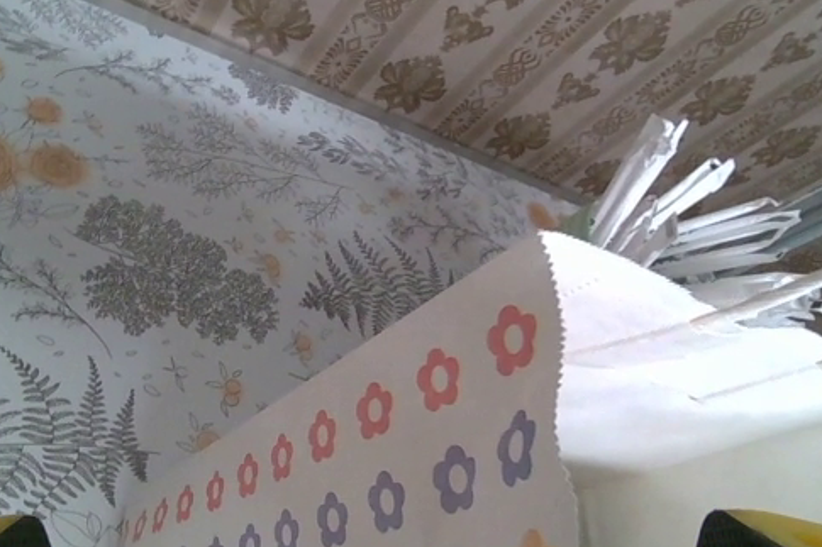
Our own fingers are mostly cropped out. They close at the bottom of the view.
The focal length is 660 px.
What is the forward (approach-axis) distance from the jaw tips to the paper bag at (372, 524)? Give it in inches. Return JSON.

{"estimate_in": 2.0}

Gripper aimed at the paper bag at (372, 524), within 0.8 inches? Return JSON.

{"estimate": false}

